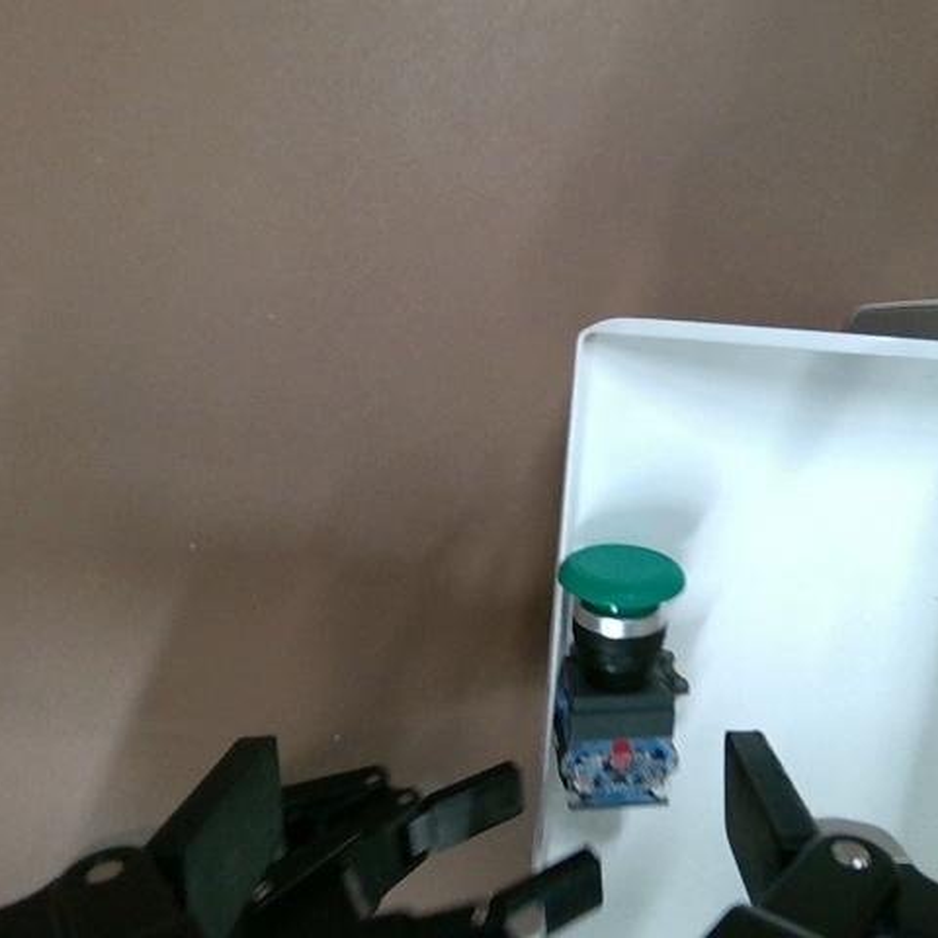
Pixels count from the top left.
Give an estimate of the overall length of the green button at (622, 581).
approx. 3.6 cm
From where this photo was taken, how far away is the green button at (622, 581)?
approx. 21.8 cm
